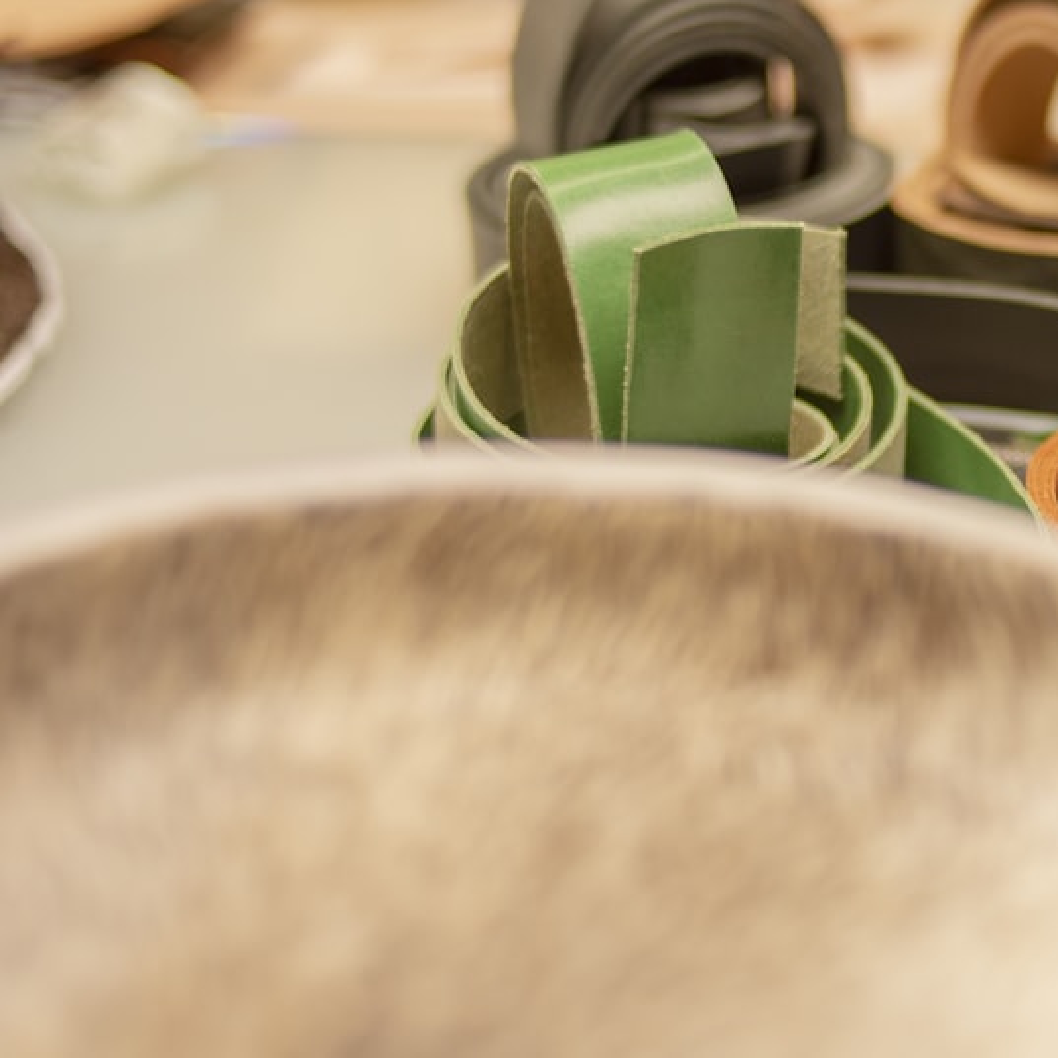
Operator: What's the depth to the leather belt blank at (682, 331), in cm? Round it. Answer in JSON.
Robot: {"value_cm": 67}
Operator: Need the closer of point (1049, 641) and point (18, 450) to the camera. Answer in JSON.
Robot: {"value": "point (1049, 641)"}
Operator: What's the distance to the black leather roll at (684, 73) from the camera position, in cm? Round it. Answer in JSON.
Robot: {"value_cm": 90}
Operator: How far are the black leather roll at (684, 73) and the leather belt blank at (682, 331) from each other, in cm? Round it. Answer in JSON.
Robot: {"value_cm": 25}
